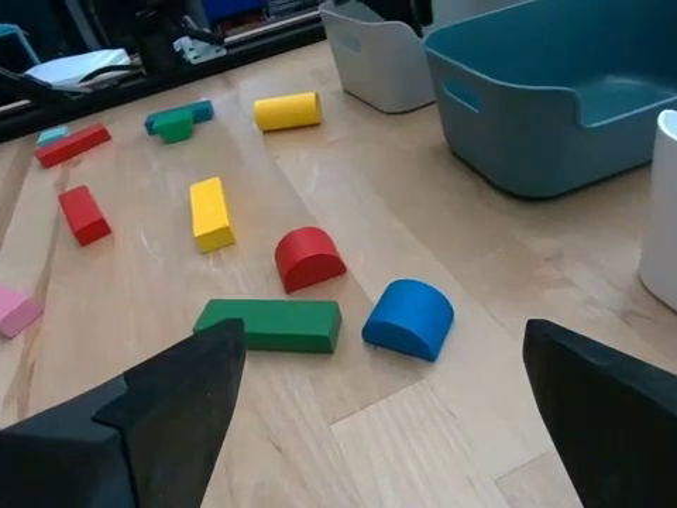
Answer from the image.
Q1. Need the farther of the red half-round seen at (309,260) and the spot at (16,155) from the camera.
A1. The spot at (16,155) is further.

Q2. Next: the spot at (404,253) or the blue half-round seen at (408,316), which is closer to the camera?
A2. It's the blue half-round seen at (408,316).

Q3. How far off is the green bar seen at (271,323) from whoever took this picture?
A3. 22.9 centimetres.

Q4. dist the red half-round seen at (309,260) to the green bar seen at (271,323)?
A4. Somewhere around 4.4 centimetres.

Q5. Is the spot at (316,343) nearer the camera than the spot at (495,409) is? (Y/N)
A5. N

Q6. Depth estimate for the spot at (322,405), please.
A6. The spot at (322,405) sits about 20.3 centimetres away.

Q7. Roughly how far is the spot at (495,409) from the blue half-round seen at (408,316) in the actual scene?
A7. ~5.3 centimetres

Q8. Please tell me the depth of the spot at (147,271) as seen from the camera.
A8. The camera is 30.6 centimetres from the spot at (147,271).

